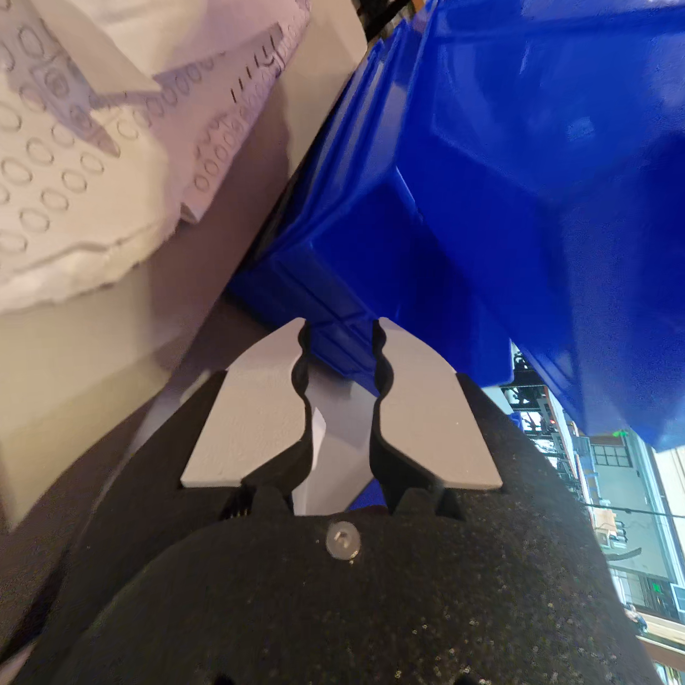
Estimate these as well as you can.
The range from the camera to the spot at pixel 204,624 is 4.1 centimeters.
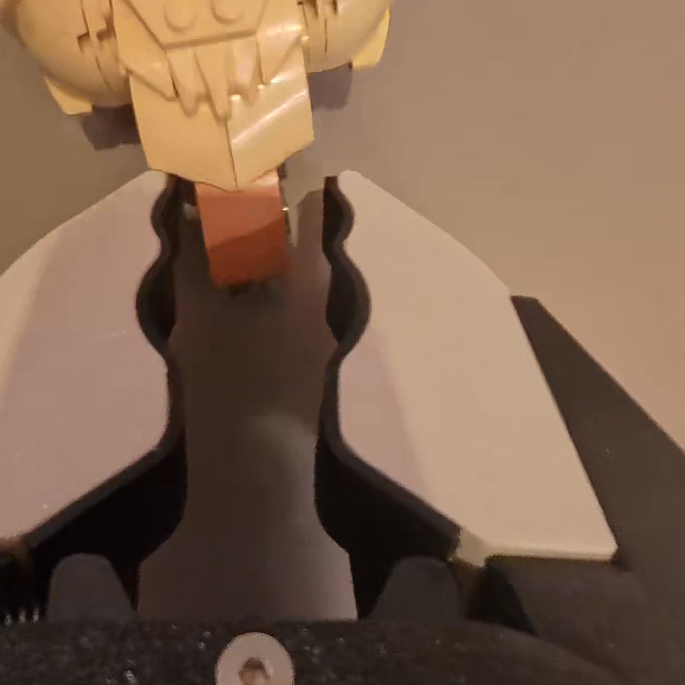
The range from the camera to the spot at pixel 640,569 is 7.1 centimeters.
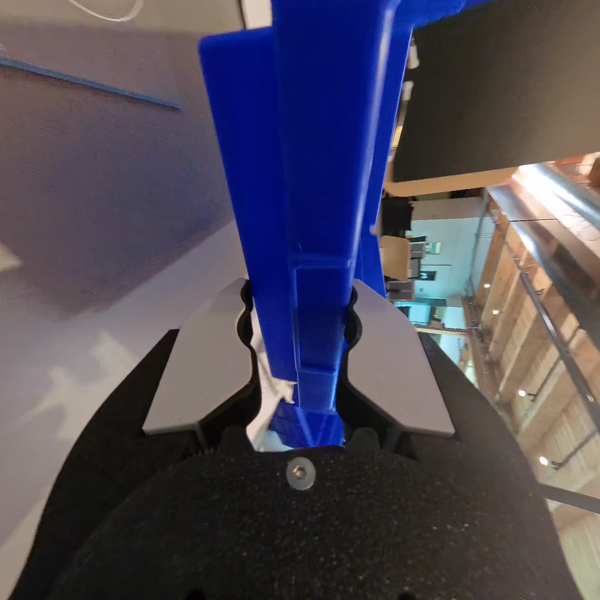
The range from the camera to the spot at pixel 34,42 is 14.1 centimeters.
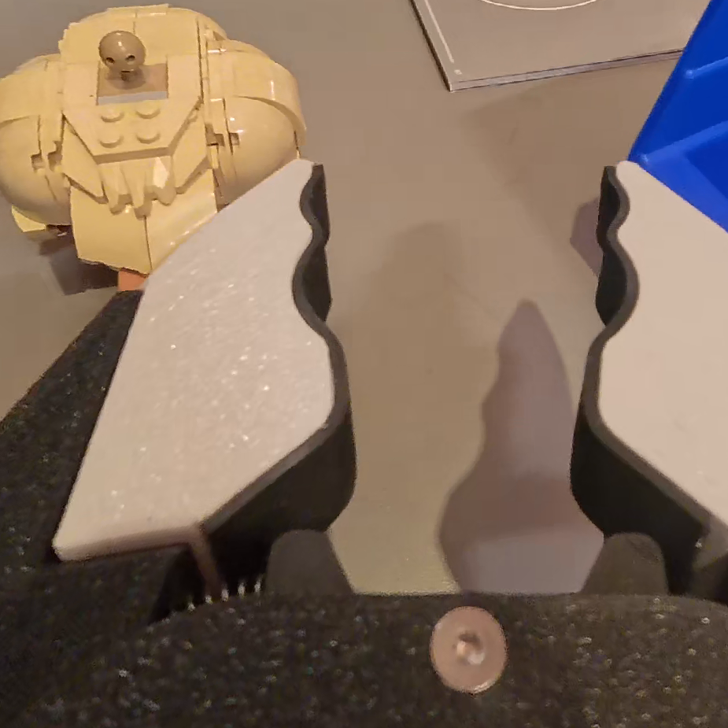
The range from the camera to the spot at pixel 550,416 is 18.5 centimeters.
